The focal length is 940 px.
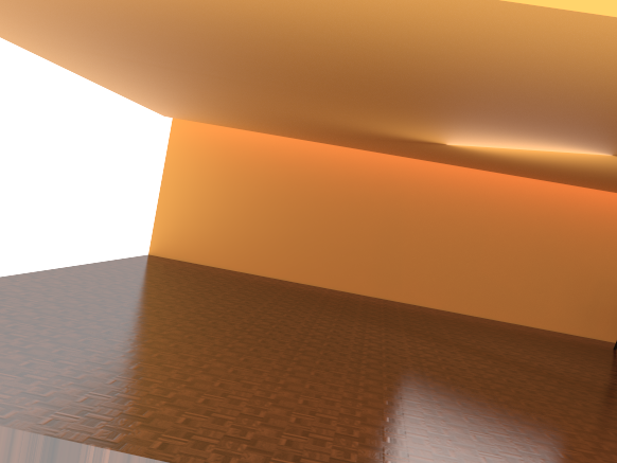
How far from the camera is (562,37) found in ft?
11.4

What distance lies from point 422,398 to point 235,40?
87.3 inches

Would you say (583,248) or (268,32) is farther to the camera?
(583,248)

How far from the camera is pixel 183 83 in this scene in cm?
719

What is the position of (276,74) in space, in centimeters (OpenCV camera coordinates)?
(-20, -97, 581)

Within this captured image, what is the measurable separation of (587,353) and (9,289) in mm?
5778

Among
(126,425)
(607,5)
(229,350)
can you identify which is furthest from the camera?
(229,350)

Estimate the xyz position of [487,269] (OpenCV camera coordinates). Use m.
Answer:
(2.13, 0.45, 11.42)

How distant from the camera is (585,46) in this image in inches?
140

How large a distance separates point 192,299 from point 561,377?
3017mm

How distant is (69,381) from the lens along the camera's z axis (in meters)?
4.09

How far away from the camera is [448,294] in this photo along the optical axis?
11454 mm

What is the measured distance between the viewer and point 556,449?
4.62m

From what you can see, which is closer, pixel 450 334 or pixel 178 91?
pixel 178 91

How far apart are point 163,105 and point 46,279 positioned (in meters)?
2.81

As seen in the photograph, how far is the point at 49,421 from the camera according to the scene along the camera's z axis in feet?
11.2

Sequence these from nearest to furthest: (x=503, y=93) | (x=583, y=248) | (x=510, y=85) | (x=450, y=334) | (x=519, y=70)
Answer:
(x=519, y=70) → (x=510, y=85) → (x=503, y=93) → (x=450, y=334) → (x=583, y=248)

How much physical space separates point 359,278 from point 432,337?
320cm

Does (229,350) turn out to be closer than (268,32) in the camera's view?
No

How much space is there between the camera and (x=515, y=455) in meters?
4.33

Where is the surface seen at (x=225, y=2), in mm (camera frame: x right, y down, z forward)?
(-345, -949, 3864)

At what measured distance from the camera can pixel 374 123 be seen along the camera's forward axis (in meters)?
7.75

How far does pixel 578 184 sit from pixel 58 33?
6.81 meters
